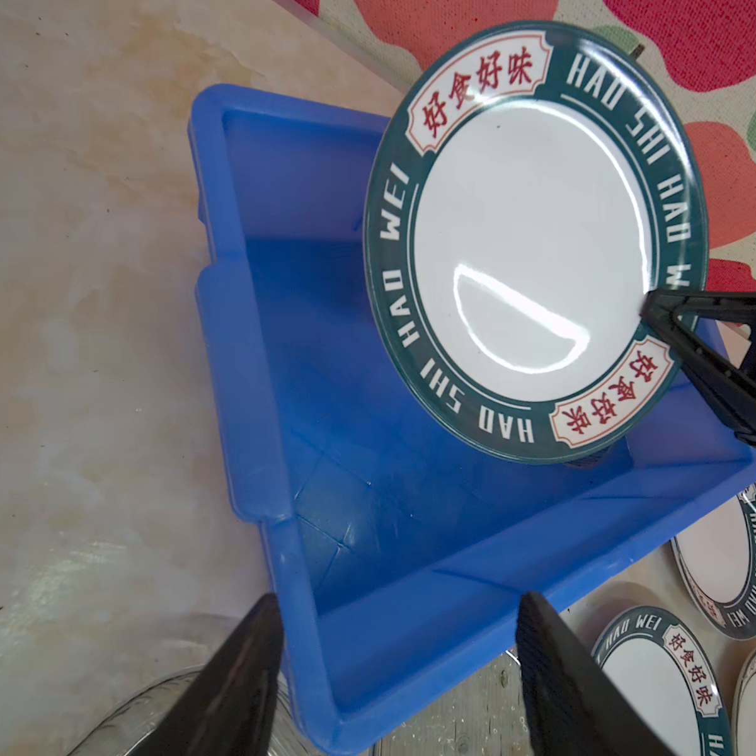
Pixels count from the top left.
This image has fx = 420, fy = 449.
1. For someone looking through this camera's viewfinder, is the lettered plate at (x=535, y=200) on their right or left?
Right.
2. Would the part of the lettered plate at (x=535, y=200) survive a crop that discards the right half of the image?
No.
